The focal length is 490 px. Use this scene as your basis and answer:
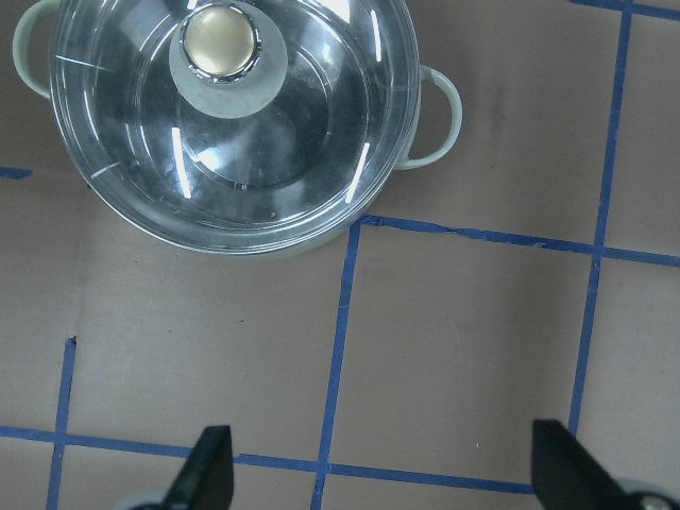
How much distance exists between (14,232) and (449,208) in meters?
0.40

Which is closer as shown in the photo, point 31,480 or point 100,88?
point 100,88

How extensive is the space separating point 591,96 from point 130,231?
0.45 metres

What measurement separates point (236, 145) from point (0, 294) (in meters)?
0.26

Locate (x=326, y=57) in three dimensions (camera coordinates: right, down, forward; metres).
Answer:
(-0.013, -0.160, 0.401)

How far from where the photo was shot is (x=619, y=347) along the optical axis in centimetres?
47.7

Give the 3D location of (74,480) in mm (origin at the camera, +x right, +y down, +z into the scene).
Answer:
(-247, 209, 454)

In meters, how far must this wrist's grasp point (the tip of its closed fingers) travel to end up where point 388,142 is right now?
0.22

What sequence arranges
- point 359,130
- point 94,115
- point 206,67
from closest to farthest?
point 206,67 → point 94,115 → point 359,130

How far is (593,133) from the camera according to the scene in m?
0.47

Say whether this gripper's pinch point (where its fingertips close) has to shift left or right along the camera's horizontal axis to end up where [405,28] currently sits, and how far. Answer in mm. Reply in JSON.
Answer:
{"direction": "right", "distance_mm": 31}

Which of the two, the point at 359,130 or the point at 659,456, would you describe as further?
the point at 659,456

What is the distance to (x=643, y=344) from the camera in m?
0.48

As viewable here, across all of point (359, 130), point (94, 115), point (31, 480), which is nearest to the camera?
point (94, 115)

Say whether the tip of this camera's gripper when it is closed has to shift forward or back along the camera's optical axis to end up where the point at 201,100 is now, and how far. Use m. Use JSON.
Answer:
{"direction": "forward", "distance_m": 0.127}

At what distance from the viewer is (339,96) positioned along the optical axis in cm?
41.8

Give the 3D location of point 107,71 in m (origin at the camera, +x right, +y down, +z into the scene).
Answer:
(-0.164, -0.128, 0.345)

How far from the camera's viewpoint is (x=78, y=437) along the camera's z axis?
1.490 feet

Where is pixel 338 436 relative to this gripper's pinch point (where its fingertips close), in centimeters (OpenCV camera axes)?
(-1.5, 11.3, 30.5)

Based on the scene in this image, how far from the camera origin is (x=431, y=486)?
47.0 cm

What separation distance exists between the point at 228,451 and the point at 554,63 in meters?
0.47

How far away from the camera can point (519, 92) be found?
0.47 metres

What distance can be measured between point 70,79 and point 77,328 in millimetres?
234

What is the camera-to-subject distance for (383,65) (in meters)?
0.35

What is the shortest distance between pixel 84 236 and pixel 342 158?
0.25m

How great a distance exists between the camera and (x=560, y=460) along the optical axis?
0.13 metres
